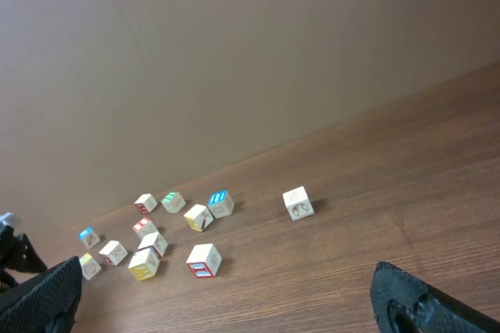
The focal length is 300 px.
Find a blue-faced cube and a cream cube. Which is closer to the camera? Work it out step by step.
Blue-faced cube: at (220, 203), depth ≈ 47.3 cm
Cream cube: at (204, 262), depth ≈ 36.5 cm
Compare the depths: 36.5 < 47.3
Closer to the camera: cream cube
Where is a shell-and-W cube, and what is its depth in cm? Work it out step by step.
Position in the image: (199, 218)
Endpoints: (191, 208), (206, 227)
Size in pixels = √((206 - 191)² + (227 - 208)²) = 24 px
Physical size ≈ 3.8 cm
Depth = focal length · physical size / size in pixels = 300 · 3.8 / 24 = 47.5 cm
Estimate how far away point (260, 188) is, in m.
0.51
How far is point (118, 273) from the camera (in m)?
0.49
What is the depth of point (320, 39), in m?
0.53
